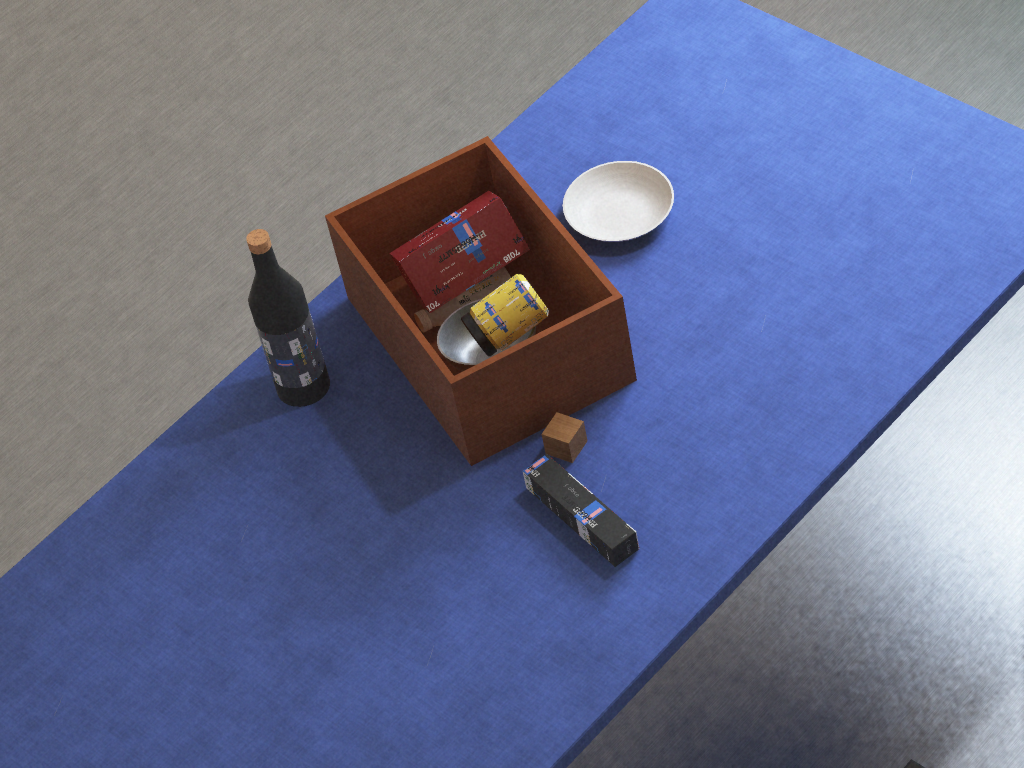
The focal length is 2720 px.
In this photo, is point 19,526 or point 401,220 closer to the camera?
point 401,220

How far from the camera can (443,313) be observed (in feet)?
12.463

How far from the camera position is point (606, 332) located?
362.3 centimetres

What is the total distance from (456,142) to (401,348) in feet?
4.380

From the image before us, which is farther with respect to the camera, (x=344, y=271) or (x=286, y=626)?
(x=344, y=271)

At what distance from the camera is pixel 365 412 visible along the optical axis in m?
3.752

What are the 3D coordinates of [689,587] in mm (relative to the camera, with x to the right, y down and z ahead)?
(227, 260, 3477)

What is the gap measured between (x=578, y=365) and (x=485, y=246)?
23.8 cm

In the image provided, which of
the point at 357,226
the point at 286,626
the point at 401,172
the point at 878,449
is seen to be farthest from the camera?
the point at 401,172

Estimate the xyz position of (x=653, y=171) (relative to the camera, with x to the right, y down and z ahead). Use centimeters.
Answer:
(20.5, -30.8, 393.9)

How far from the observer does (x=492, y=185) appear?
3.885m

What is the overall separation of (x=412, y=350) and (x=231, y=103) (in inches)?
63.85

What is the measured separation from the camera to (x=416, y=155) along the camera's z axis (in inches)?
196.32

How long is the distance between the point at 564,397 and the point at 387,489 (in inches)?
10.57

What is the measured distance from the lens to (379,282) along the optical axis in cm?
367.4

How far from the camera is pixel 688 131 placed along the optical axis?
402.3cm

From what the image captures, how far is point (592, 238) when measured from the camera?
12.689ft
